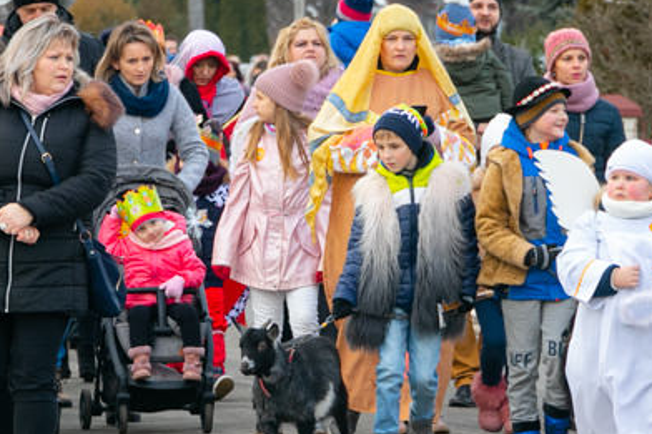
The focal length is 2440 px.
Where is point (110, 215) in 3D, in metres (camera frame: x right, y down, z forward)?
(-1.21, -0.01, 13.69)

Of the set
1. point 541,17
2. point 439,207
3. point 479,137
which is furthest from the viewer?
point 541,17

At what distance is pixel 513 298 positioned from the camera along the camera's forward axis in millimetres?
12273

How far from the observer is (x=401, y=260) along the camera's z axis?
11.8 m

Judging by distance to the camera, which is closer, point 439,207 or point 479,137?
point 439,207

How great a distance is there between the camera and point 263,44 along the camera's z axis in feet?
222

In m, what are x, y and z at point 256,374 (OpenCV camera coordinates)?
(-0.33, 0.75, 11.59)

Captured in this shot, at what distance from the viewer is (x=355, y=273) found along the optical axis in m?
11.8

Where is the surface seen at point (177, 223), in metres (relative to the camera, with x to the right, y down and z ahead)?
(-0.83, 0.04, 13.63)

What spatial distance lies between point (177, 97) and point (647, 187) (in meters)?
4.49

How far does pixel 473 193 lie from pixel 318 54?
1.69m

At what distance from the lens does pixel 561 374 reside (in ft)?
39.4

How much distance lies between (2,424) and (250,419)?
4.55 m

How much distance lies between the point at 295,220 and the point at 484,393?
4.75 feet

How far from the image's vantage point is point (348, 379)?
473 inches

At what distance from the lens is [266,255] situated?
13638 mm

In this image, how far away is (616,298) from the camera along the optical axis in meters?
10.5

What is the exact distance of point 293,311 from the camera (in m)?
13.7

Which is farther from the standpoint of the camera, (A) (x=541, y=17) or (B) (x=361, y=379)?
(A) (x=541, y=17)

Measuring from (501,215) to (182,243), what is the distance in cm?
211

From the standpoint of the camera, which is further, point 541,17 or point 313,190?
point 541,17

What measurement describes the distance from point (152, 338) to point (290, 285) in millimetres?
839

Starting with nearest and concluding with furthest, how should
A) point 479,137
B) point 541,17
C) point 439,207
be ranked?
point 439,207, point 479,137, point 541,17
